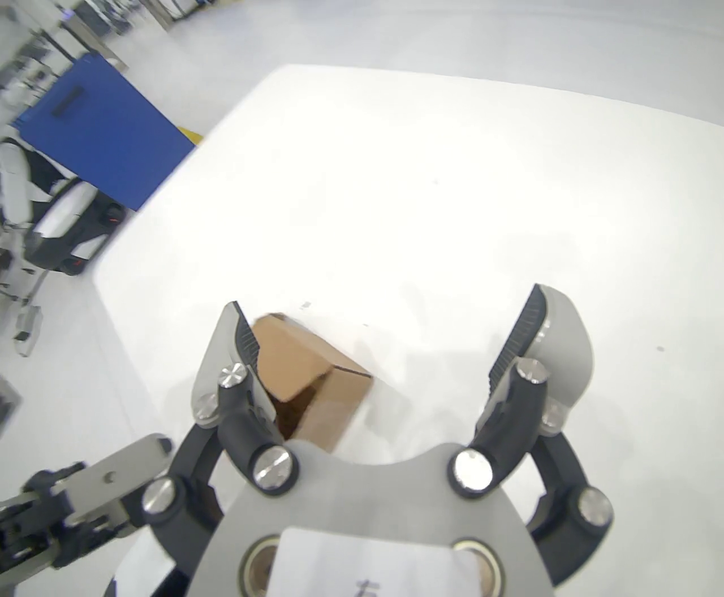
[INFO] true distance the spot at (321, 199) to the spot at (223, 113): 2522 millimeters
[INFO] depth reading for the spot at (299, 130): 451 millimeters
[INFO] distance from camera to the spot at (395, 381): 243 millimeters
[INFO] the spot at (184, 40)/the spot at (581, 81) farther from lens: the spot at (184, 40)
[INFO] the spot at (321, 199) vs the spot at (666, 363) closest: the spot at (666, 363)
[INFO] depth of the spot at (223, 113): 2147 millimeters
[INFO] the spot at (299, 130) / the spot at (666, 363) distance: 537 millimeters
